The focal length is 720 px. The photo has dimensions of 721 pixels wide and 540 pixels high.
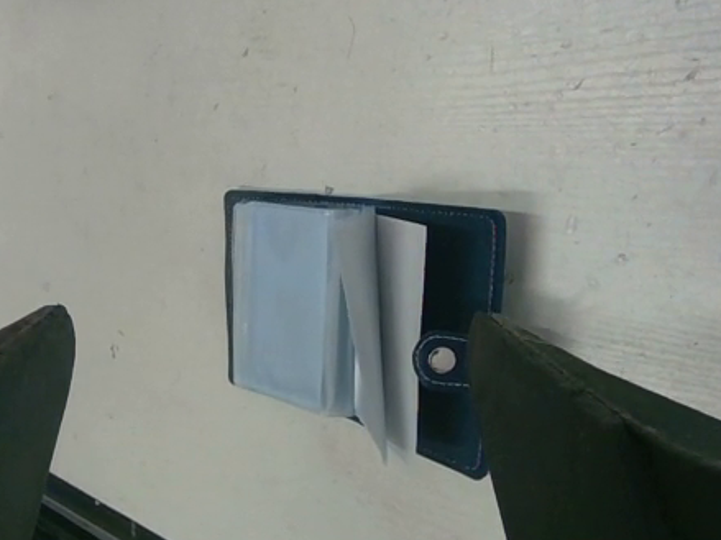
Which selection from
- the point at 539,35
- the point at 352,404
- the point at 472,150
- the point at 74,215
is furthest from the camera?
the point at 74,215

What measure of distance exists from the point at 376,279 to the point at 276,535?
160 millimetres

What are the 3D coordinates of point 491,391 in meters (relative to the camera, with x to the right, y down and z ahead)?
(0.024, 0.022, 0.137)

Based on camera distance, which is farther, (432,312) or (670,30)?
(432,312)

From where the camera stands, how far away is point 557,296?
0.28m

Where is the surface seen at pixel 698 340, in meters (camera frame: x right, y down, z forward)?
(0.114, 0.024, 0.256)

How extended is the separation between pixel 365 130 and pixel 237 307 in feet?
0.37

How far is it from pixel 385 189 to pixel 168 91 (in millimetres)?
153

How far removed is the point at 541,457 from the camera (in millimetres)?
113

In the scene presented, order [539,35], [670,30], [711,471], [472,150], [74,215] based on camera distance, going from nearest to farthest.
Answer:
[711,471], [670,30], [539,35], [472,150], [74,215]

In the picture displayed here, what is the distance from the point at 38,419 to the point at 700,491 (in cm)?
10.2

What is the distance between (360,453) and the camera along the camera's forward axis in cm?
34.2

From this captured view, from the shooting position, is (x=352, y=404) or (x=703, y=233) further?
(x=352, y=404)

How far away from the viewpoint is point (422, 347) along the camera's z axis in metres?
0.27

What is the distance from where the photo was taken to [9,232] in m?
0.50

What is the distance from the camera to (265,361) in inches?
13.76

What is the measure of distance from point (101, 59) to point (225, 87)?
11.1cm

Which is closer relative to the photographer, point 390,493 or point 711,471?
point 711,471

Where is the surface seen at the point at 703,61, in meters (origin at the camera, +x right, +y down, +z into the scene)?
(0.112, -0.069, 0.244)

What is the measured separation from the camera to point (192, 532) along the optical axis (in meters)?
0.42

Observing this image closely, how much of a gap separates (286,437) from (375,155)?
6.01 inches

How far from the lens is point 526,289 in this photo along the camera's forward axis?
28.7cm

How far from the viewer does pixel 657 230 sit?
0.847ft
